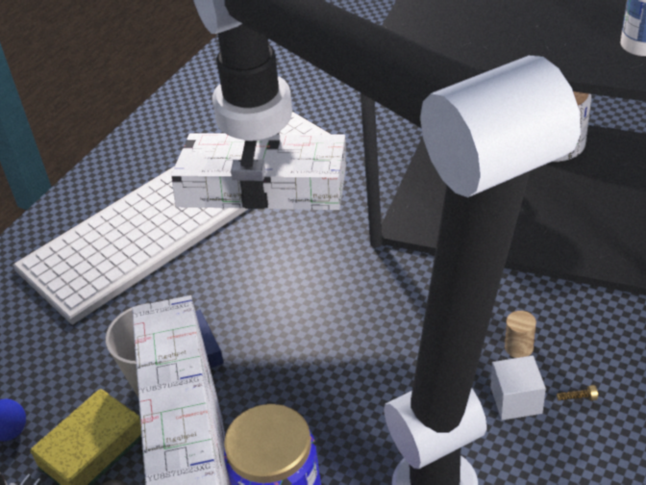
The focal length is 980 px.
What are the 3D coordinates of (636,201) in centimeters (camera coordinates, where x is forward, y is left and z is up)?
(119.1, -38.1, 5.0)

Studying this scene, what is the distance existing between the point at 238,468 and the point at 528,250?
46.3 centimetres

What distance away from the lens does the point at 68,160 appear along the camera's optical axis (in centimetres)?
284.0

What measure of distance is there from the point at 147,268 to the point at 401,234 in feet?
1.008

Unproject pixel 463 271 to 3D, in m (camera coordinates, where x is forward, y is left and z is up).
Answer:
(0.627, -0.090, -0.019)

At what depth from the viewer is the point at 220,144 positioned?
1.050m

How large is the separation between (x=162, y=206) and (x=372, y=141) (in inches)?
12.44

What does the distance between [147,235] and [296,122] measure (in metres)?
0.276

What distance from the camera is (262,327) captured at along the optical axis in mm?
1107

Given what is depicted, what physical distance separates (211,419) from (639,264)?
548 millimetres

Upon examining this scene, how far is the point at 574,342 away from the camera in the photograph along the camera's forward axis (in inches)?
41.59

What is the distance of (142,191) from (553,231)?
52.0 cm

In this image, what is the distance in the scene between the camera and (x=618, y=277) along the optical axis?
3.620ft

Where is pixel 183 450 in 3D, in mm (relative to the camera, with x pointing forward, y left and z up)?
(770, 110, -163)

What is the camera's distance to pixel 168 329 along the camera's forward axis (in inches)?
33.99

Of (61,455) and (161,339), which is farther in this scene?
(61,455)

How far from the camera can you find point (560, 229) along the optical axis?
1166mm

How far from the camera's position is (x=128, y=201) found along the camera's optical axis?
4.129 feet

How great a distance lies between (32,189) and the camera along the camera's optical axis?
2.630 metres
